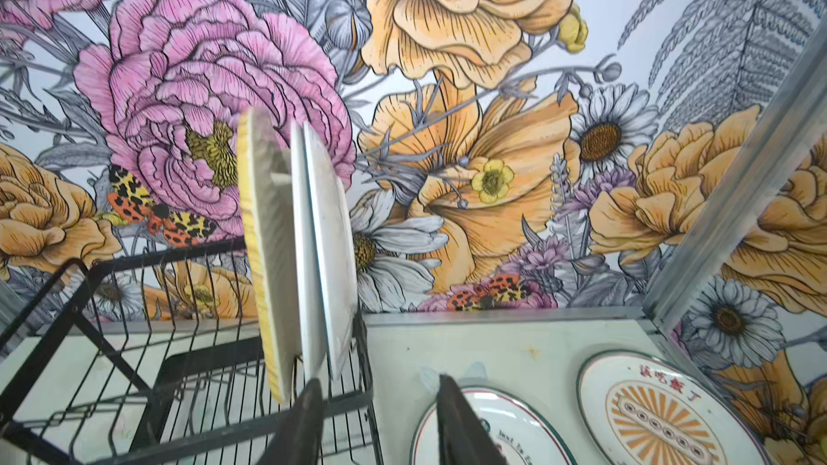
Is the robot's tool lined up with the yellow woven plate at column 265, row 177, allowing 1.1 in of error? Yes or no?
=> No
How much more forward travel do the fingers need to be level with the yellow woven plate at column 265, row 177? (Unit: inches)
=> Roughly 3.9 in
